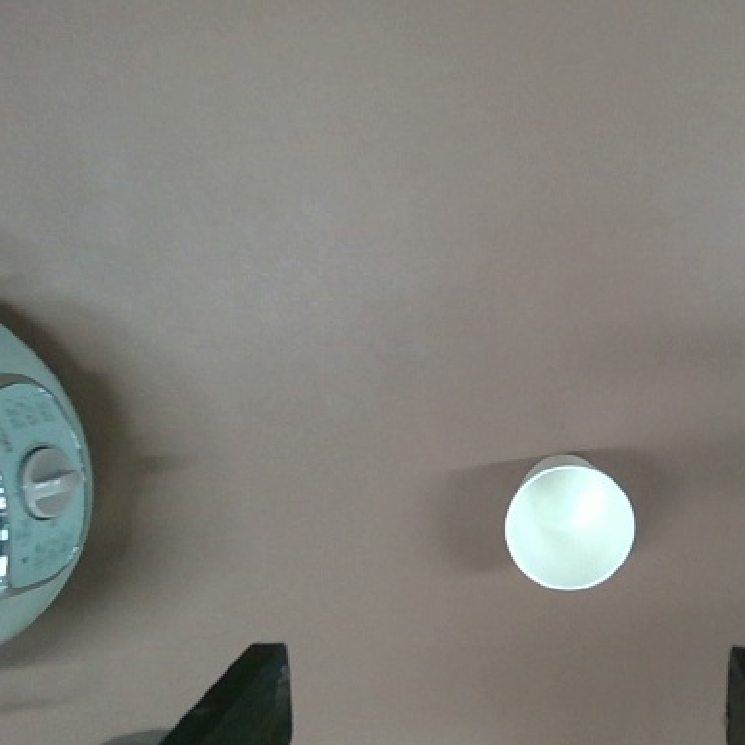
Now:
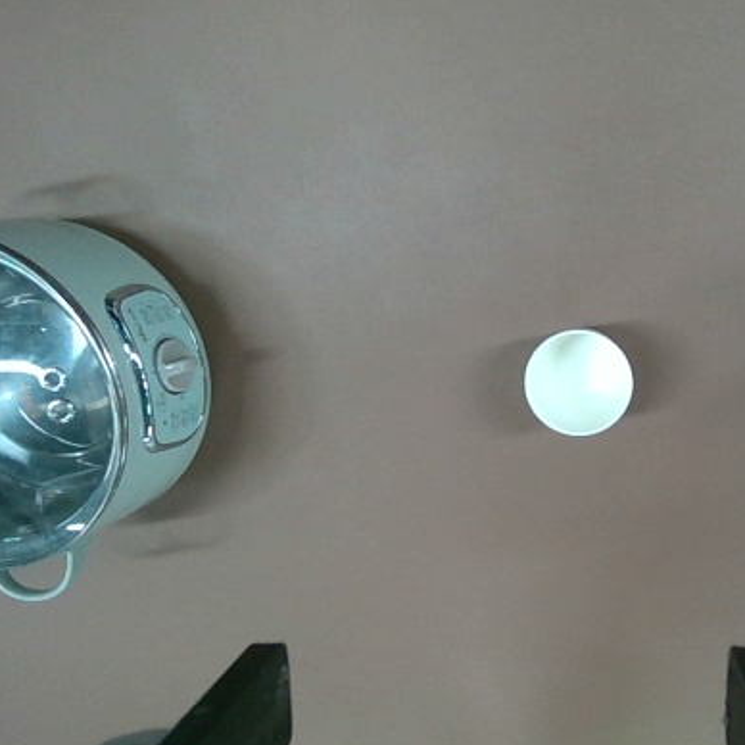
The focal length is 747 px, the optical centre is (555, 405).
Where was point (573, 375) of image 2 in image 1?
[563, 519]
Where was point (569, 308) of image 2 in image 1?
[551, 428]
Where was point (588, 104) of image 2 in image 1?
[588, 202]
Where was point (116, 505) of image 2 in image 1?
out of view
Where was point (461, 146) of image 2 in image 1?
[438, 236]
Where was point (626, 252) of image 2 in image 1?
[620, 370]
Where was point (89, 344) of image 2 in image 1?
out of view
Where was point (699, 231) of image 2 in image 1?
[702, 352]
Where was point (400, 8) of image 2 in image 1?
[378, 73]
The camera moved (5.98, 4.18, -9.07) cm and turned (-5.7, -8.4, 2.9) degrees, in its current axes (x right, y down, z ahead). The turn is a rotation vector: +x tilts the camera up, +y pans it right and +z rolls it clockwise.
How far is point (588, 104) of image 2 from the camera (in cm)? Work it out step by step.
Same point in image 1: (588, 202)
Lens distortion: small
Without the rotation = (588, 202) rotated by (5.7, 8.4, -2.9) degrees = (689, 111)
Disparity in x = 689 − 588 = 101 px
Pixels from centre = 689 − 555 = 134 px
Depth = (focal length × move right − pixels from centre × move ahead) ÷ disparity = (747 × 5.98 − 134 × (-9.07)) ÷ 101 = (4467.06 − (-1215.38)) ÷ 101 = 5682.44 ÷ 101 = 56.3 cm
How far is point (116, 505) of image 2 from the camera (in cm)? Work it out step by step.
Same point in image 1: out of view, so can't triangulate
Estimated depth ≈ 53.1 cm
